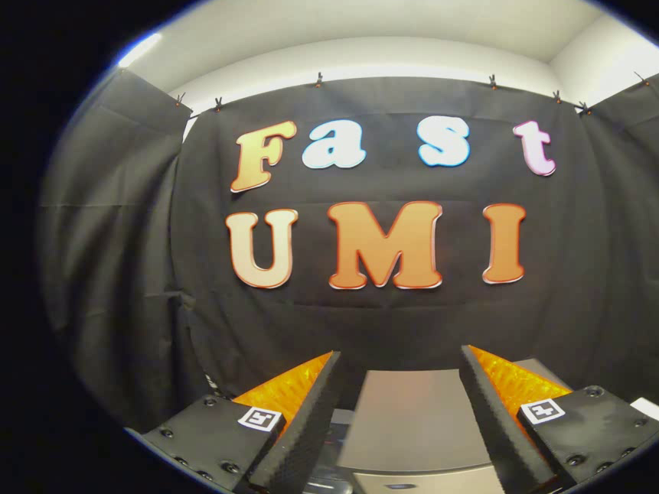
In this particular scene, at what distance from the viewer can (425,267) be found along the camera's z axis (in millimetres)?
688

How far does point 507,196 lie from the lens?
60.8cm

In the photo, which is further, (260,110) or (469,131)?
(260,110)

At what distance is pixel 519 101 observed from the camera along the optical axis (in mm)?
560

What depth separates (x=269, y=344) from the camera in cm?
85.7

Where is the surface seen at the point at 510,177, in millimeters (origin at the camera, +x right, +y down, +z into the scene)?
(561, -265, 601)

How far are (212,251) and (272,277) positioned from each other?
0.308m

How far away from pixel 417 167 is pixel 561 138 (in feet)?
2.062

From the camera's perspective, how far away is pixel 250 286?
86.3 cm

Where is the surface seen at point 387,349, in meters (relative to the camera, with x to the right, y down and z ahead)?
(0.173, 0.389, 0.735)

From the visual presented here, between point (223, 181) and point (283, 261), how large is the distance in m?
0.450

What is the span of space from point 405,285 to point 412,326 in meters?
0.158

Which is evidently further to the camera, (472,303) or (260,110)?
(260,110)

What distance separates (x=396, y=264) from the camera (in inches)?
28.16

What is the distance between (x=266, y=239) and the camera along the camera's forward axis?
83.8 centimetres

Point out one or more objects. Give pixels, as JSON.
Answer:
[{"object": "washing machine", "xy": [411, 427]}, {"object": "white ceiling", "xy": [399, 14]}]

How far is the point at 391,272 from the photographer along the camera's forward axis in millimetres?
717
